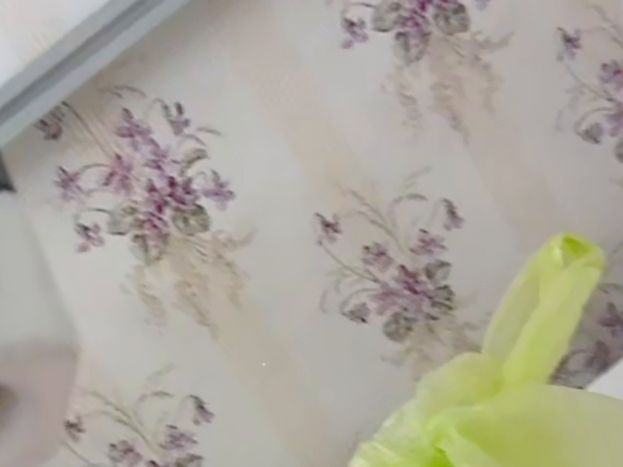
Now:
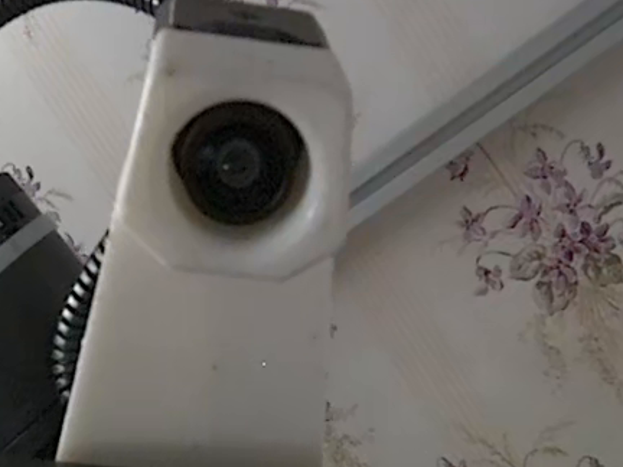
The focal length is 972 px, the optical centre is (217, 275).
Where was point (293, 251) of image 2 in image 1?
moved
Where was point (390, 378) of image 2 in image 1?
hidden
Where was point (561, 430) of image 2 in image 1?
[166, 373]
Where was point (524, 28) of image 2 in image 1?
out of view
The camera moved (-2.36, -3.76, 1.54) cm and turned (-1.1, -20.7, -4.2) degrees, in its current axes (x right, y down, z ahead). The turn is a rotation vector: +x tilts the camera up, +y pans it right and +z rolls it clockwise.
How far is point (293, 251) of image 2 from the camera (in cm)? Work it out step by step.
Match in image 1: it moved, so can't triangulate
Depth by eye ≈ 15.1 cm
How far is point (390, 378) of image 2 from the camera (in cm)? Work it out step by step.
Match in image 1: hidden, so can't triangulate
Depth by eye ≈ 67.1 cm
